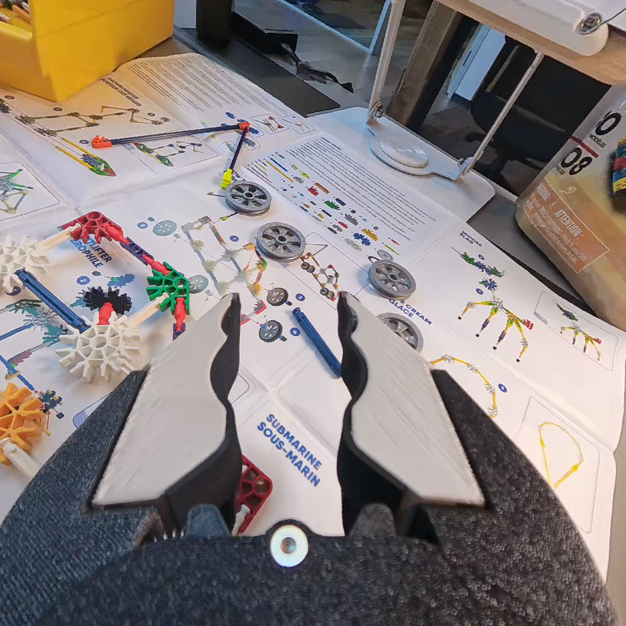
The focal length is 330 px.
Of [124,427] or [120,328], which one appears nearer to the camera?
[124,427]

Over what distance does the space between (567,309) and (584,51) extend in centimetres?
20.0

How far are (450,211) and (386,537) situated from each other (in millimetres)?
371

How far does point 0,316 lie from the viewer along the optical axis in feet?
0.536

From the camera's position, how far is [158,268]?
192 millimetres

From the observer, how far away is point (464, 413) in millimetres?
81

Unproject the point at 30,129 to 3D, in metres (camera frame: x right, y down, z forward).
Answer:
(-0.226, -0.145, 0.260)

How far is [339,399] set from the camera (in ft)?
0.636

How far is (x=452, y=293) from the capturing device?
0.287 m

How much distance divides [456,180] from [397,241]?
180 mm

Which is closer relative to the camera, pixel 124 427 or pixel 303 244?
pixel 124 427

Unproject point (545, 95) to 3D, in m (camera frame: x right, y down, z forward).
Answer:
(1.143, -1.067, 1.792)

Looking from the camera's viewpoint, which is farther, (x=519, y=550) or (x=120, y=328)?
(x=120, y=328)

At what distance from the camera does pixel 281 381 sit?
0.189 metres

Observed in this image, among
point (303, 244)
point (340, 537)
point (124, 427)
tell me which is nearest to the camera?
point (340, 537)

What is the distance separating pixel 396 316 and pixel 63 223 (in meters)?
0.234

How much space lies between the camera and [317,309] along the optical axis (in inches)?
9.25

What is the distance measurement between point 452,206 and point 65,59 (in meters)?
0.392

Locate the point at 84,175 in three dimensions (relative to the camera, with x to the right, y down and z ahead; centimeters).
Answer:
(-17.2, -10.2, 24.6)

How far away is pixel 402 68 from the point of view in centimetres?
348.5

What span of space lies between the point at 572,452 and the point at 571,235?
230 millimetres

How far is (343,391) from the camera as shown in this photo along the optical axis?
0.198 m

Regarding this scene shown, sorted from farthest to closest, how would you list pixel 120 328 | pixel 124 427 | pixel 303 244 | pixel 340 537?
pixel 303 244 > pixel 120 328 > pixel 124 427 > pixel 340 537
